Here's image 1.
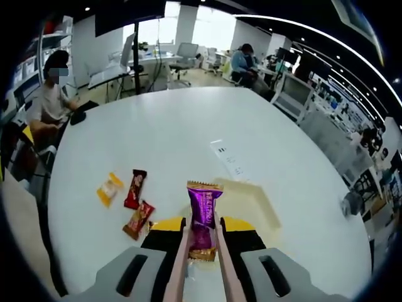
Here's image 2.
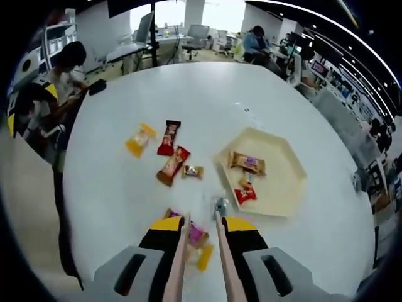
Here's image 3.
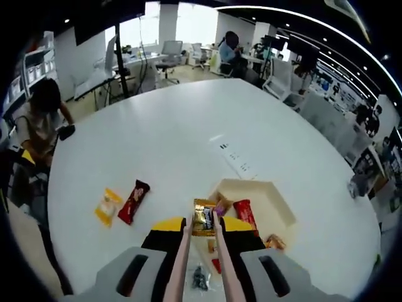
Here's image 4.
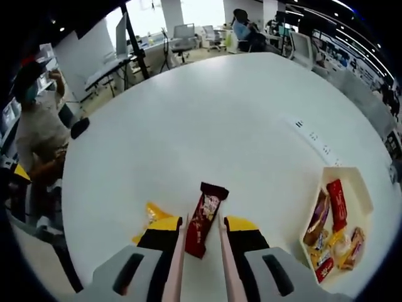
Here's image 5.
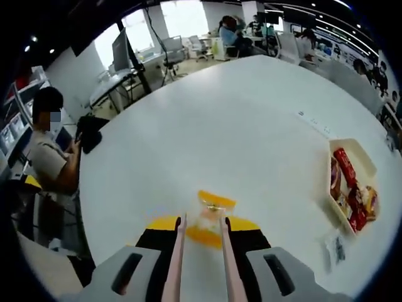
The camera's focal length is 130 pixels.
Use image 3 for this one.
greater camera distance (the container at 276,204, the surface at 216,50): The surface at 216,50
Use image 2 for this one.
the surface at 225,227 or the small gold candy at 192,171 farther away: The small gold candy at 192,171
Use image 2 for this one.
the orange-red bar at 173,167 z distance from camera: 10 inches
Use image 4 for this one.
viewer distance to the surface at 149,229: 3 inches
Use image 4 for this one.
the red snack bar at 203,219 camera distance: 6 inches
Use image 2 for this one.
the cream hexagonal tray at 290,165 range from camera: 11 inches
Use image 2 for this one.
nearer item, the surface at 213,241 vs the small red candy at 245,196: The surface at 213,241
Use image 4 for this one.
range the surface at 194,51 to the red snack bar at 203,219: 177 inches
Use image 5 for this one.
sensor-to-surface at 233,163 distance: 9 inches
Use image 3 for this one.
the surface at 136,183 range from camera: 10 inches
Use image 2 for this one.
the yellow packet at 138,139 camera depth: 11 inches
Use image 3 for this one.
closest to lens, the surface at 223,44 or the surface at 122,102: The surface at 122,102
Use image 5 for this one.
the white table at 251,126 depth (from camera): 10 inches
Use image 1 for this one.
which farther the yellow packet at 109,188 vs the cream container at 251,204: The cream container
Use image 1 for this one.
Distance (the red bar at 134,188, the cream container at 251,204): 11 inches
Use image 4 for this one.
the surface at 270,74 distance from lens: 15 inches
